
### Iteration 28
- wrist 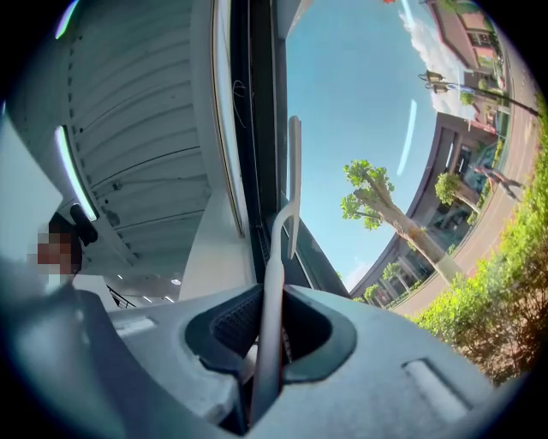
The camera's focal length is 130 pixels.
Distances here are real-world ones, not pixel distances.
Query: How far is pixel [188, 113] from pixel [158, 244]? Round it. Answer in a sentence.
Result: Taking depth into account, pixel [188, 113] and pixel [158, 244] are 170 centimeters apart.
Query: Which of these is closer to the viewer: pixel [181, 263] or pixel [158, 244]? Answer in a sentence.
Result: In the comparison between pixel [181, 263] and pixel [158, 244], the closer to the camera is pixel [158, 244].

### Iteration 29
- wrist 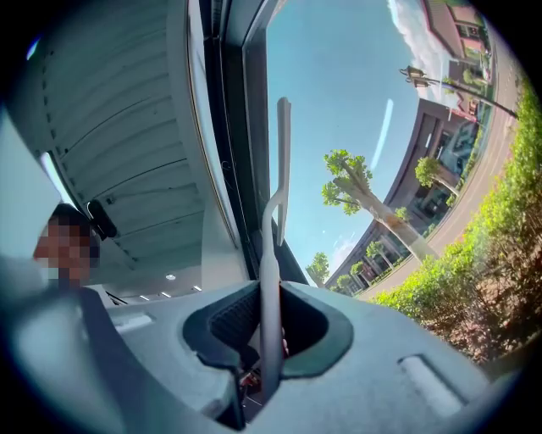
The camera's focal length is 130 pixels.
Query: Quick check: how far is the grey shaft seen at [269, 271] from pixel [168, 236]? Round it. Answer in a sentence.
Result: The distance of the grey shaft seen at [269, 271] from pixel [168, 236] is about 210 centimeters.
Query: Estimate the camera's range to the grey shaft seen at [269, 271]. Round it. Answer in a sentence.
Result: The grey shaft seen at [269, 271] appears at a camera distance of 10 centimeters.
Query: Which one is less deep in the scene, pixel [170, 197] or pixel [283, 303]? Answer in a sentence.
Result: Looking at pixel [170, 197] and pixel [283, 303], what sits nearer the lens is pixel [283, 303].

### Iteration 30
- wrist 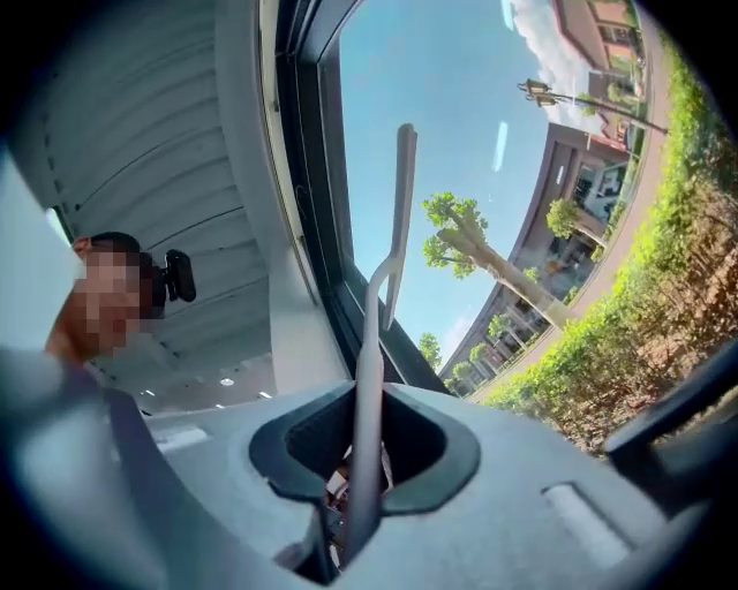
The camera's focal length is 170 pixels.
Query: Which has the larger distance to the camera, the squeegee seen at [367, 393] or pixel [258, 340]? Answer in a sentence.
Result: Depth comparison of the squeegee seen at [367, 393] and pixel [258, 340]: the farther is pixel [258, 340].
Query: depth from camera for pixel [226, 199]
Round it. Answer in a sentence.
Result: The picture puts pixel [226, 199] at a depth of 97 centimeters.
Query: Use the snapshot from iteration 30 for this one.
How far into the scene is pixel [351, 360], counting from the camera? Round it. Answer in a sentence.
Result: Pixel [351, 360] sits 48 centimeters from the camera.
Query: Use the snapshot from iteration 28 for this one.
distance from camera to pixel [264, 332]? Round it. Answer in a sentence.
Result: Looking through the camera, pixel [264, 332] is about 8 centimeters away.
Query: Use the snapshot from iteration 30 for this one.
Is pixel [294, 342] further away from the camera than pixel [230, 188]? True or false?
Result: false
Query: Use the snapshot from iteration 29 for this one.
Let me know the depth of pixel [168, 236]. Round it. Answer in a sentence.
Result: Pixel [168, 236] has a depth from the camera of 155 centimeters.
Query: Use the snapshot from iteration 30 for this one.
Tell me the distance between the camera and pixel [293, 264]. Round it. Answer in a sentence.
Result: The picture puts pixel [293, 264] at a depth of 89 centimeters.
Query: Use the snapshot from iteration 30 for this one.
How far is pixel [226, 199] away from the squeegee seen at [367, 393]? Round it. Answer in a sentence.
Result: In the real scene, pixel [226, 199] and the squeegee seen at [367, 393] are separated by 159 centimeters, point to point.
